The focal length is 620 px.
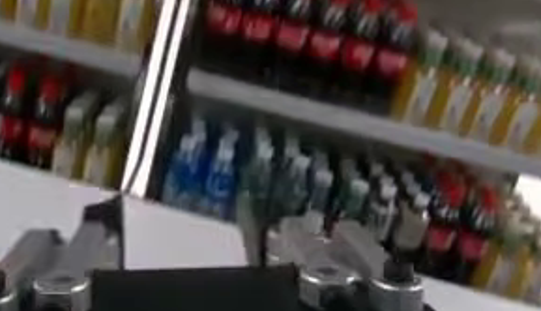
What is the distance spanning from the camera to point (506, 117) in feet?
4.382

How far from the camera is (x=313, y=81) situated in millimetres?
1319

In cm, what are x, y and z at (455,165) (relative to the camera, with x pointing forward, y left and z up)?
(154.8, -43.6, -2.2)

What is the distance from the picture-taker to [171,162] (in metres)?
1.316

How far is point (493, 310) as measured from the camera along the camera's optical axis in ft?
1.650

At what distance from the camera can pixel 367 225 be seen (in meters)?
1.377

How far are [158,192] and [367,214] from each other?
1.479 ft

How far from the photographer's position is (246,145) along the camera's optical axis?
1428 mm

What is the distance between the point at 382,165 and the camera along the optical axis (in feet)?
4.917

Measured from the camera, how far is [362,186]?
1363 millimetres

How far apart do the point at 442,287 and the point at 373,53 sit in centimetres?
84.5

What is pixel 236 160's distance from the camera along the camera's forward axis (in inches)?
54.23

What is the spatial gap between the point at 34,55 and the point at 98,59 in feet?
0.998

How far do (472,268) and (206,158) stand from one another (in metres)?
0.628

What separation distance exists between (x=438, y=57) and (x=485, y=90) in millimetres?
118

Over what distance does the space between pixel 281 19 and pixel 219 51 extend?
14.2 centimetres

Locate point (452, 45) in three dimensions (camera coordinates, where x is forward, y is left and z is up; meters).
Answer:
(1.308, -0.366, 0.225)

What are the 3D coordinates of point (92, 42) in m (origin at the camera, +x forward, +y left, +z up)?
(1.249, 0.371, 0.235)
